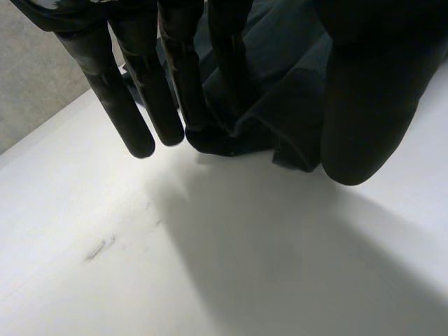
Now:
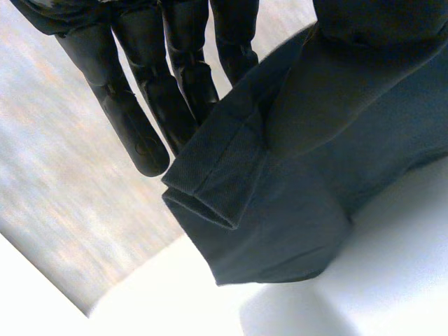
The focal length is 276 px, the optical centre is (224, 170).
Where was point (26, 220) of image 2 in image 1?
out of view
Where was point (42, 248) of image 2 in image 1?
out of view
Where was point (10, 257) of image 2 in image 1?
out of view
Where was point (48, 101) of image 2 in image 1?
out of view
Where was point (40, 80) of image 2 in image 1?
out of view
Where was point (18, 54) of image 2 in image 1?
out of view
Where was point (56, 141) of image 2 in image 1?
out of view
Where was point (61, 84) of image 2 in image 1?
out of view
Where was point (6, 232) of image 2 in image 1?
out of view
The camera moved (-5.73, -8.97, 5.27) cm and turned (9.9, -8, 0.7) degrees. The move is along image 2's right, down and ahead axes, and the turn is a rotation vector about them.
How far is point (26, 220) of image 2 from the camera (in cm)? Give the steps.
Match in image 1: out of view, so can't triangulate
Estimated depth ≈ 59.5 cm
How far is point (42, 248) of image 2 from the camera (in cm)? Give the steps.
Match in image 1: out of view, so can't triangulate
Estimated depth ≈ 62.0 cm
